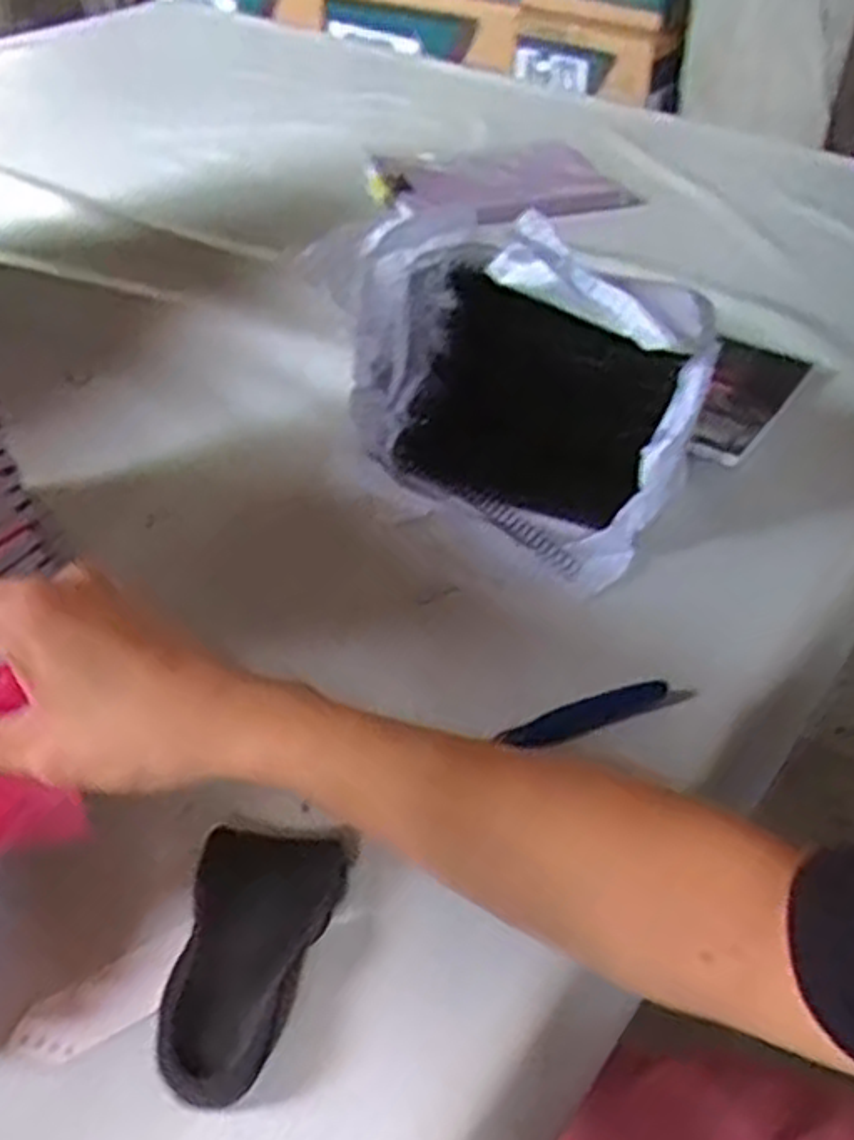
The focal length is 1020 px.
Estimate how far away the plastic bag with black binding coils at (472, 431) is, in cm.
61.9
